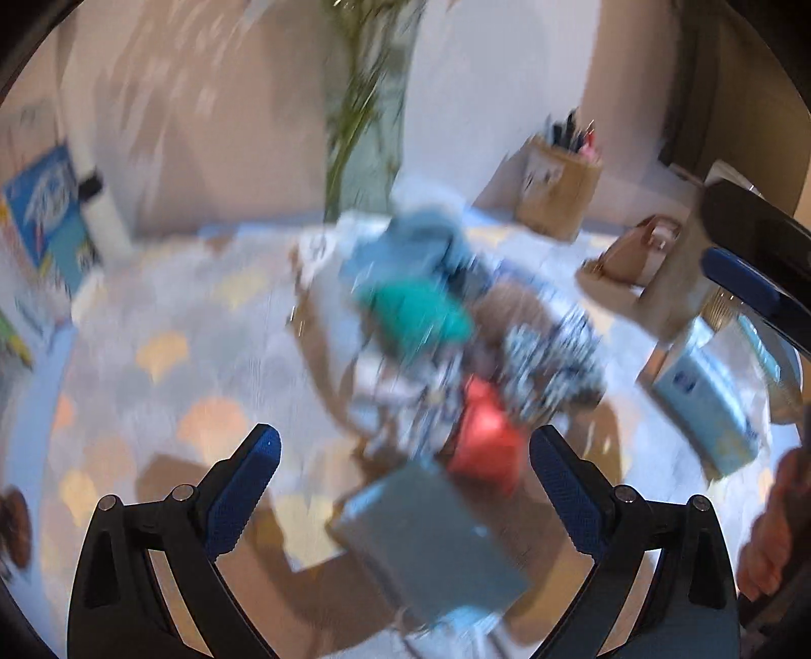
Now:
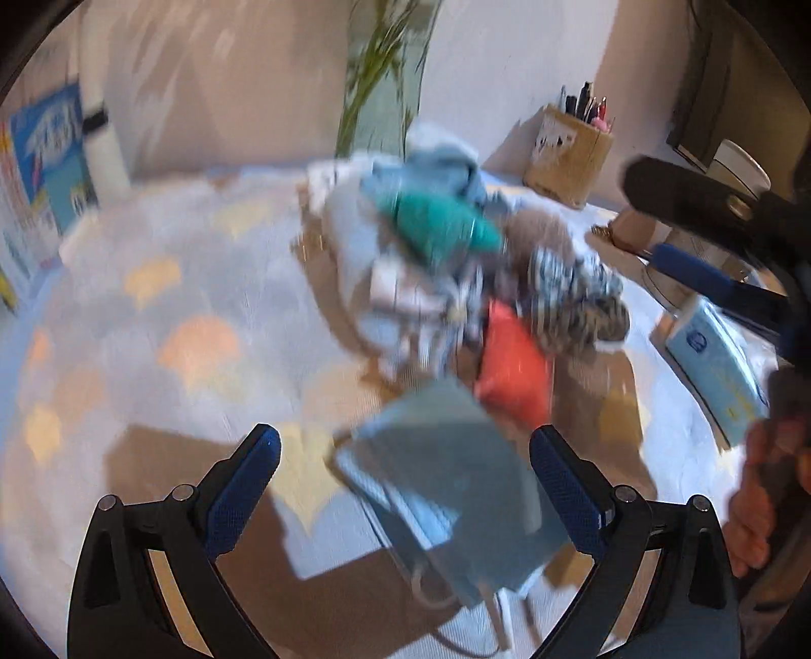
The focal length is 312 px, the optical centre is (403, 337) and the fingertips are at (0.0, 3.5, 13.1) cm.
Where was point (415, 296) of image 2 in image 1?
[393, 386]
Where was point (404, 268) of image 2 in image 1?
[383, 362]
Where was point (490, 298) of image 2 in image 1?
[469, 374]
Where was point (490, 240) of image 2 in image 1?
[459, 332]
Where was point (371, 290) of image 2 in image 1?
[355, 383]
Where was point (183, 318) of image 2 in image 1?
[195, 396]
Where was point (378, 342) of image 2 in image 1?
[364, 425]
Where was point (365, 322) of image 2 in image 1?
[352, 407]
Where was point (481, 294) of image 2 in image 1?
[459, 371]
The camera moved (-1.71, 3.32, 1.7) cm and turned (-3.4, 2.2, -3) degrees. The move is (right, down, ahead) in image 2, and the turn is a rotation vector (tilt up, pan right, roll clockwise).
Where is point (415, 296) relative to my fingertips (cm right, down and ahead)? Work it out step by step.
Match in image 1: (393, 386)
Lens distortion: small
Without the rotation = (393, 386) rotated by (3.4, -2.2, 3) degrees = (379, 366)
Shift in y = 366 - 296 = 70 px
Pixels from centre = 366 - 337 = 29 px
Depth = (focal length · move down - pixels from centre · move ahead) / shift = (312 · 3.32 - 29 · 1.7) / 70 = (1035.84 - 49.3) / 70 = 986.54 / 70 = 14.1 cm
Right of the camera = (x - centre x) · depth / focal length = (415 - 403) · 14.1 / 312 = 0.5 cm
Down from the camera = (y - centre y) · depth / focal length = (296 - 337) · 14.1 / 312 = -1.9 cm
Offset = (right, down, depth) - fingertips = (0.5, -1.9, 14.1) - (0.0, 3.5, 13.1) = (0.5, -5.4, 1.0) cm
Between the fingers? no
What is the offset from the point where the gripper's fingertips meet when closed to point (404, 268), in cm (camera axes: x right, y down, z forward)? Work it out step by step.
Match in image 1: (383, 362)
Lens distortion: small
Without the rotation = (383, 362) rotated by (3.4, -2.2, 3) degrees = (370, 342)
Shift in y = 342 - 268 = 74 px
Pixels from centre = 342 - 337 = 5 px
Depth = (focal length · move down - pixels from centre · move ahead) / shift = (312 · 3.32 - 5 · 1.7) / 74 = (1035.84 - 8.5) / 74 = 1027.34 / 74 = 13.9 cm
Right of the camera = (x - centre x) · depth / focal length = (404 - 403) · 13.9 / 312 = 0.0 cm
Down from the camera = (y - centre y) · depth / focal length = (268 - 337) · 13.9 / 312 = -3.1 cm
Offset = (right, down, depth) - fingertips = (0.0, -3.1, 13.9) - (0.0, 3.5, 13.1) = (0.0, -6.6, 0.8) cm
Between the fingers? no
